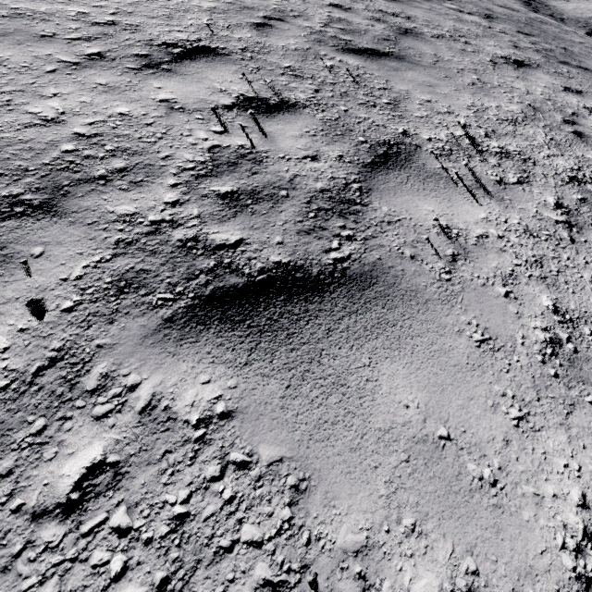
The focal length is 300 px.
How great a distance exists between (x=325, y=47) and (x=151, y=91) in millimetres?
2472

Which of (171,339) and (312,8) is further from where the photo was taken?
(312,8)

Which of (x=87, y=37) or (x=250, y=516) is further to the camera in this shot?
(x=87, y=37)

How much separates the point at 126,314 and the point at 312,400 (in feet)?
2.79

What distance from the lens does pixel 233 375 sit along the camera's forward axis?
1180mm

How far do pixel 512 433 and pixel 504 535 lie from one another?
0.38 metres

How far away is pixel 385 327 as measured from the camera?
1.44 m

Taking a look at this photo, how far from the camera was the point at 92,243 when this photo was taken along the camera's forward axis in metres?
1.42

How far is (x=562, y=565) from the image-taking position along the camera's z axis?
3.32 feet

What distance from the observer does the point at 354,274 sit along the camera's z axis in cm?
161

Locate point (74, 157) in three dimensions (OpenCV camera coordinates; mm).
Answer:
(-1289, -805, 1723)

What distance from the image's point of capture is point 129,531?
2.87 ft

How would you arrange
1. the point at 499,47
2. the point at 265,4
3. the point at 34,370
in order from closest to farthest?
1. the point at 34,370
2. the point at 265,4
3. the point at 499,47

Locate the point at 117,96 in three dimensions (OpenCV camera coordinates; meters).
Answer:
(-1.31, -1.47, 2.18)

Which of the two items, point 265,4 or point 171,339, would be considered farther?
point 265,4

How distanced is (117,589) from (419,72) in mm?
5210

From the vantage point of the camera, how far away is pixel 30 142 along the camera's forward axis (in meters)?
1.74

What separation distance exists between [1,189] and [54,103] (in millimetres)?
930

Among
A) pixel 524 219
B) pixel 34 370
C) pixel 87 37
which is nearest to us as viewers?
pixel 34 370

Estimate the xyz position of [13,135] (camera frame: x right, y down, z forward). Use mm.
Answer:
(-1674, -951, 1754)

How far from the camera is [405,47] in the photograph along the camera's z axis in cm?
433

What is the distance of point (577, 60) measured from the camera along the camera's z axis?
6.84 m

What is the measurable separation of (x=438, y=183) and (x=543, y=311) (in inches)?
47.2
